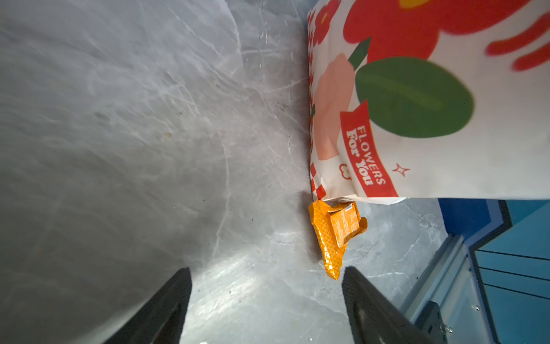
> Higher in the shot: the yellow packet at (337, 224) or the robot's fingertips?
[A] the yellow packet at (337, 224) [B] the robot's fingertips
[A]
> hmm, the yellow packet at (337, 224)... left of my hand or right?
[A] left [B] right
[B]
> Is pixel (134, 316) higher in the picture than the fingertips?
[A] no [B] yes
[A]
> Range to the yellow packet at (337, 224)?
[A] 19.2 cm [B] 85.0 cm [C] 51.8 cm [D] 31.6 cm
[A]
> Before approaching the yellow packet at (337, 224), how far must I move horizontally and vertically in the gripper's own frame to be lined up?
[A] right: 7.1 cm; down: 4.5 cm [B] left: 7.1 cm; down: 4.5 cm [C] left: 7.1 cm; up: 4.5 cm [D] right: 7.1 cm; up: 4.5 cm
[A]
